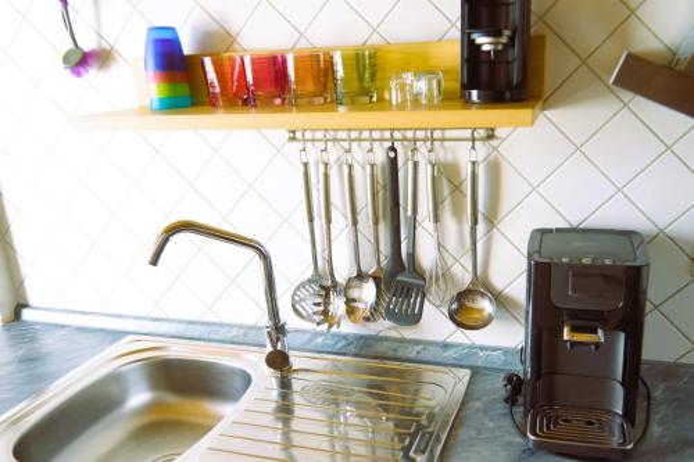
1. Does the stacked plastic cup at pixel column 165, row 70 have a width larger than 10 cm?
No.
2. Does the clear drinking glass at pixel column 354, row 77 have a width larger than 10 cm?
No.
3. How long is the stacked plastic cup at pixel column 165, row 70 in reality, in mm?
136 mm.
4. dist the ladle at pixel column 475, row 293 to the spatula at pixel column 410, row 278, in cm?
11.3 cm.
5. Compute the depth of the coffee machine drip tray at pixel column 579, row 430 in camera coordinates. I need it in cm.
139.1 cm.
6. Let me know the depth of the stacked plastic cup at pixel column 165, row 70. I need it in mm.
1574 mm.
